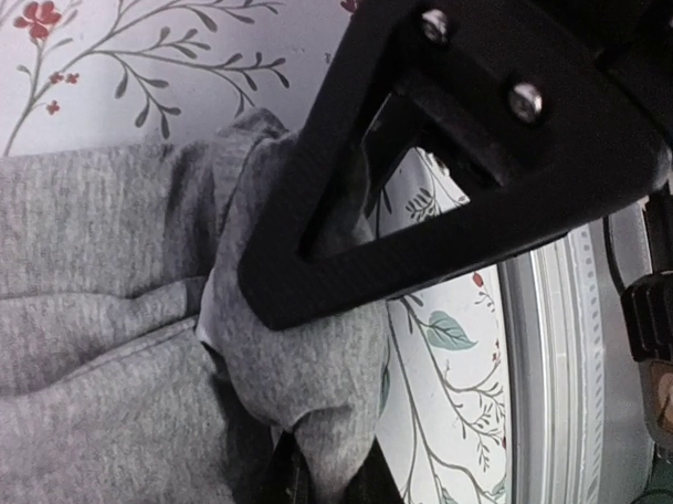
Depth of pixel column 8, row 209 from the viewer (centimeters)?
6.3
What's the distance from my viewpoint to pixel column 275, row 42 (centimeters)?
11.9
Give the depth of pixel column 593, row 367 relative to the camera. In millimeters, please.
244
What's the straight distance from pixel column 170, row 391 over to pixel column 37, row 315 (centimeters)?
3.5
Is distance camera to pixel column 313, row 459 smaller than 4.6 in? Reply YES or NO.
YES
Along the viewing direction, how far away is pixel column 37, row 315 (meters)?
0.063
